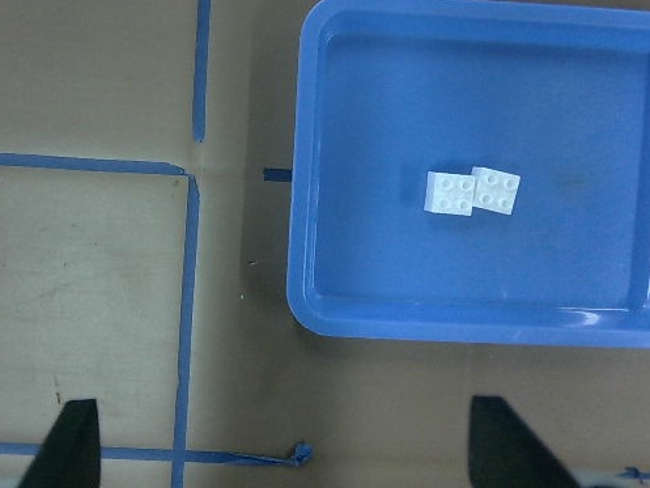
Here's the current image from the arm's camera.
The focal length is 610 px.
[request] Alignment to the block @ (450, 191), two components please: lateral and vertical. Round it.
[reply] 6 inches right, 1 inch up.
